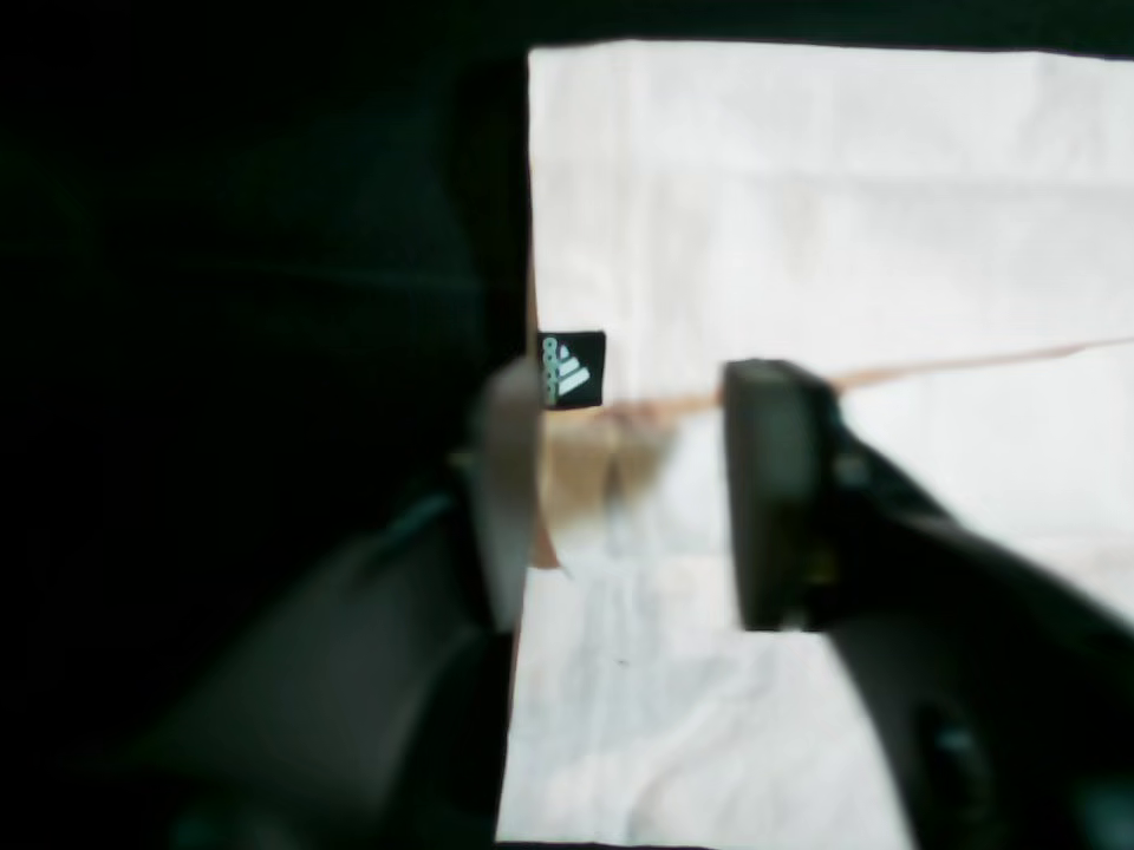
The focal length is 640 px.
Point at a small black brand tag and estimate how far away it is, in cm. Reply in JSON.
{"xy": [569, 368], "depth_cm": 15.4}
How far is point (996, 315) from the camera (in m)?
0.16
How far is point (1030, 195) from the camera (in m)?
0.15
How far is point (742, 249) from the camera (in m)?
0.15
